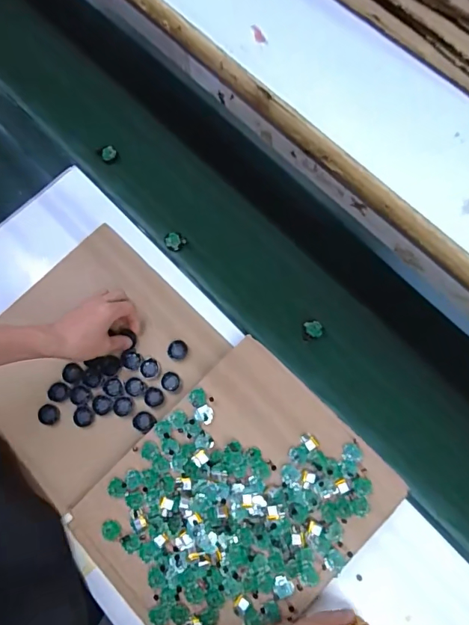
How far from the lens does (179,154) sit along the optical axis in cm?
74.5

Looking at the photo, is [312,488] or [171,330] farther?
[171,330]

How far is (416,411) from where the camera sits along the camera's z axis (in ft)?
2.200

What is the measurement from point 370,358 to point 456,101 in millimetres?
475

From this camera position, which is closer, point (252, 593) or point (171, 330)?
point (252, 593)

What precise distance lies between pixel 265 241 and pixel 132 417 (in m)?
0.341

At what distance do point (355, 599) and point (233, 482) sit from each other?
21.5 cm

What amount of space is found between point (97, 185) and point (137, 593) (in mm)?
611

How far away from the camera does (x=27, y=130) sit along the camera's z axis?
726mm

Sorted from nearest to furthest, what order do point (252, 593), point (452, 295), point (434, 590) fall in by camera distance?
point (452, 295)
point (252, 593)
point (434, 590)

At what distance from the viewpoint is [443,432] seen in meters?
0.667

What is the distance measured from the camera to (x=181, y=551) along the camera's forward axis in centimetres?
53.6

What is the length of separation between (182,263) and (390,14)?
479 millimetres

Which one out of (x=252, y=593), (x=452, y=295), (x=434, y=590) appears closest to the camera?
(x=452, y=295)

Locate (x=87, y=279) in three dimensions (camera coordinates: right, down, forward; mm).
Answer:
(-241, -50, 675)

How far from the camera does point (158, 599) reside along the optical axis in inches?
20.55

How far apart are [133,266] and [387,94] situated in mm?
480

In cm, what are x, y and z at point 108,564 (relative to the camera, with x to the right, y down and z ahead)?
(-17.0, 33.3, 54.0)

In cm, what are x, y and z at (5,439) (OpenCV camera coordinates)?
(-34.6, 19.2, 60.8)

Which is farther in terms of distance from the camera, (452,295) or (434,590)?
(434,590)

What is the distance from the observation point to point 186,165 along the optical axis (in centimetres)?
74.1

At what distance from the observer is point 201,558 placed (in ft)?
1.750

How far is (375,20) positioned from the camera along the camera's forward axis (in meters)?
0.260
